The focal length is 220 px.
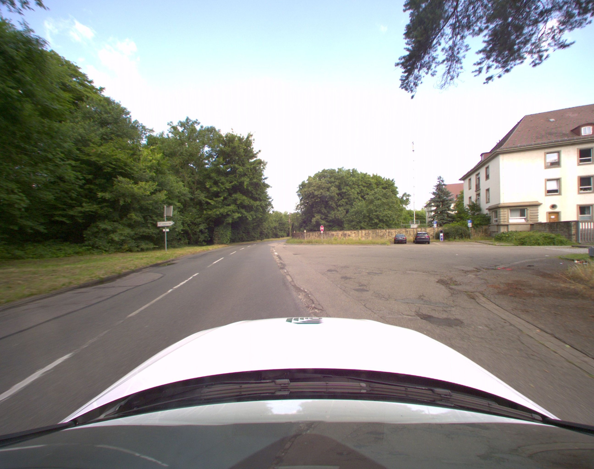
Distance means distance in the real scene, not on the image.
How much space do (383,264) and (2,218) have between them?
29.6 meters

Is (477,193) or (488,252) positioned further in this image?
(477,193)

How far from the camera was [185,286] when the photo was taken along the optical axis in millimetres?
6559

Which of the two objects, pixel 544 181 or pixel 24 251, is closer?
pixel 24 251

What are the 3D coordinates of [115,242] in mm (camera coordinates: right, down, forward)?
(-17012, 867, 20330)

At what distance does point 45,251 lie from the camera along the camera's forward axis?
1704 cm

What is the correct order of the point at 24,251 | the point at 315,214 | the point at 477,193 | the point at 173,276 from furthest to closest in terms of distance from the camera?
the point at 315,214 → the point at 477,193 → the point at 24,251 → the point at 173,276

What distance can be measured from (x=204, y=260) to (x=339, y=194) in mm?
58494

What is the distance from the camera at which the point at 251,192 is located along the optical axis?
35465 millimetres

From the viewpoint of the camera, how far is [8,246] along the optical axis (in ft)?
50.3

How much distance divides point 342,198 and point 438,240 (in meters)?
37.8

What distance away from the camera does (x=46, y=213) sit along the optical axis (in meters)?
20.8

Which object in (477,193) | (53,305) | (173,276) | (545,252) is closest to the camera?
(53,305)

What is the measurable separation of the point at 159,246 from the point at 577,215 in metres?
50.8

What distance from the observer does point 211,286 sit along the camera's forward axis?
6.53 meters

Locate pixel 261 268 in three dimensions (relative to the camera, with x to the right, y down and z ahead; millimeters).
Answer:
(-1714, 1528, 9593)

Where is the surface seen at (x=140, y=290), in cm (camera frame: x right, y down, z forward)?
(-452, 161, 627)

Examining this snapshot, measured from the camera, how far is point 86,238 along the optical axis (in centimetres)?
2332

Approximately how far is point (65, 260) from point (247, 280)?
1653 centimetres

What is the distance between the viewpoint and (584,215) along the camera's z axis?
1079 inches

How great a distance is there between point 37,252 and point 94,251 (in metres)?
3.22

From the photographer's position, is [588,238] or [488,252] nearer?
[488,252]

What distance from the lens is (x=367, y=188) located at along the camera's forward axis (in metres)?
63.9
